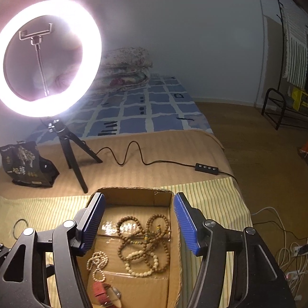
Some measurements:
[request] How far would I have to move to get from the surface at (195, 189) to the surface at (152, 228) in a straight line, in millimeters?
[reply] Roughly 143 millimeters.
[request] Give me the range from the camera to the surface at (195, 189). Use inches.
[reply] 13.5 inches.
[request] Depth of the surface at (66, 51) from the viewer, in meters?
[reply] Somewhere near 0.181 meters.
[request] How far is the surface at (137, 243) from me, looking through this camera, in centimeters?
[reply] The camera is 24.8 centimeters from the surface at (137, 243).
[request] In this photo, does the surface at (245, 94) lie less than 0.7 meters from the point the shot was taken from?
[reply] no
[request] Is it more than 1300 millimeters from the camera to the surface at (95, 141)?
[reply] no
